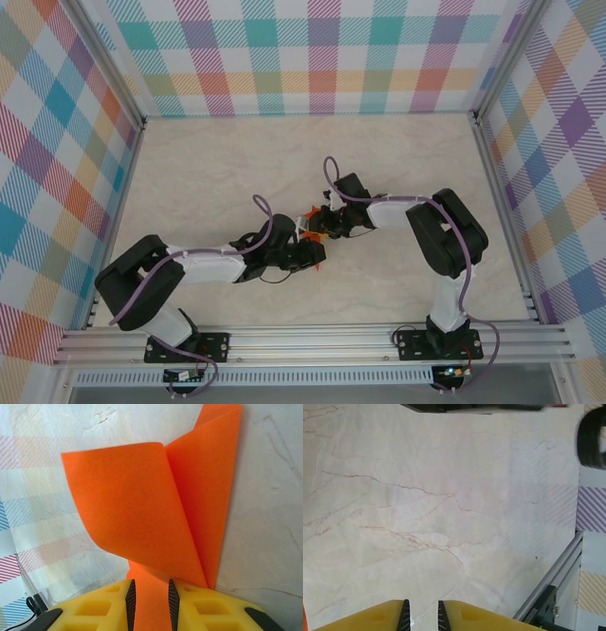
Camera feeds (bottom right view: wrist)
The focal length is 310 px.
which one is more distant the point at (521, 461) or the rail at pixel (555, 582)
the rail at pixel (555, 582)
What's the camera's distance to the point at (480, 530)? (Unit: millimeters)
257mm
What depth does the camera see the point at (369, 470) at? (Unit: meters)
0.14m
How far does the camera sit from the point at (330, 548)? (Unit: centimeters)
13cm
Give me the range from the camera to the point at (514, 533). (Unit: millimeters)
322mm
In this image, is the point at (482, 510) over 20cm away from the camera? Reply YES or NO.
YES
